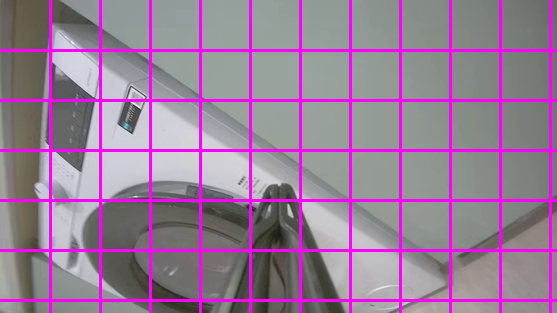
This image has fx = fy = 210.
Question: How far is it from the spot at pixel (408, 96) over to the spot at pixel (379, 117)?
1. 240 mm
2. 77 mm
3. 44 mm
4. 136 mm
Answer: 3

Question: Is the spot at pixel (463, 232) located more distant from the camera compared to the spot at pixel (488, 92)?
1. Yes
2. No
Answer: 1

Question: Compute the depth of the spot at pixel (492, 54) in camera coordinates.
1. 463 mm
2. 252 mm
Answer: 2

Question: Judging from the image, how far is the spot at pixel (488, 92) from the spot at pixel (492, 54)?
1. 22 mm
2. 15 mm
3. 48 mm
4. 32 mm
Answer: 3

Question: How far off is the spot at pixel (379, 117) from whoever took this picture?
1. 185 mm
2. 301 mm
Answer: 2

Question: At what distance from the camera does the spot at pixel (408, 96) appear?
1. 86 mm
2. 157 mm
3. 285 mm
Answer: 3

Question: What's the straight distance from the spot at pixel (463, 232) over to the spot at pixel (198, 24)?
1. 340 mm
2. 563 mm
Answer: 2

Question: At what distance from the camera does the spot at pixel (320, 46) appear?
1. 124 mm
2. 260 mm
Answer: 2

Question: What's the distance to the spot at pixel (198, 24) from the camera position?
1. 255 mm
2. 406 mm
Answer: 1

